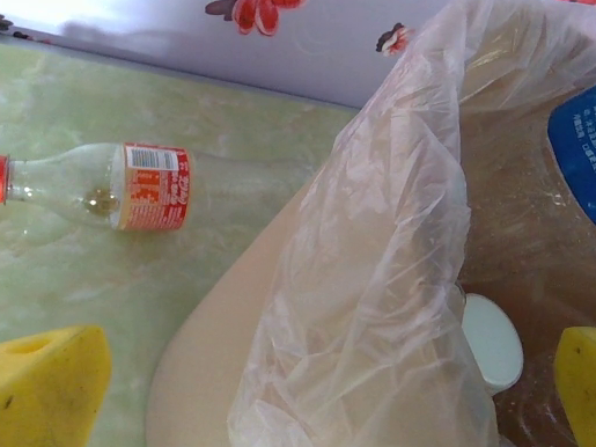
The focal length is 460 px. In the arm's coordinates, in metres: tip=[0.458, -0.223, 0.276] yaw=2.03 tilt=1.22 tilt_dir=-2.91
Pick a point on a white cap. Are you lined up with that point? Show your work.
White cap: pixel (493, 342)
Going straight down, the gripper lands at: (330, 321)
Offset right in the picture ≈ 0.106 m
Offset up in the picture ≈ 0.026 m (as if seen from straight overhead; perspective puts the point's pixel below the landing spot)
Picture right, in the arm's axes = (cos(yaw), sin(yaw)) = (cos(2.03), sin(2.03)) = (-0.443, 0.896)
Picture up, in the arm's axes = (-sin(yaw), cos(yaw)) = (-0.896, -0.443)
Move = offset right × picture right + offset up × picture up = 0.106 × (-0.443, 0.896) + 0.026 × (-0.896, -0.443) = (-0.070, 0.083) m
New position = tip + move = (0.458, -0.223) + (-0.070, 0.083) = (0.388, -0.140) m
Length of the move = √((-0.070)² + 0.083²) = 0.109 m
Lined up (within 0.02 m)? 0.109 ≥ 0.02, so no
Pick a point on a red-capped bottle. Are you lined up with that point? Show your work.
Red-capped bottle: pixel (83, 185)
Going straight down, the gripper lands at: (330, 321)
Offset right in the picture ≈ -0.066 m
Offset up in the picture ≈ 0.150 m
Picture right, in the arm's axes = (cos(yaw), sin(yaw)) = (cos(2.03), sin(2.03)) = (-0.443, 0.896)
Picture up, in the arm's axes = (-sin(yaw), cos(yaw)) = (-0.896, -0.443)
Move = offset right × picture right + offset up × picture up = -0.066 × (-0.443, 0.896) + 0.150 × (-0.896, -0.443) = (-0.105, -0.126) m
New position = tip + move = (0.458, -0.223) + (-0.105, -0.126) = (0.353, -0.349) m
Length of the move = √((-0.105)² + (-0.126)²) = 0.164 m
Lined up (within 0.02 m)? 0.164 ≥ 0.02, so no
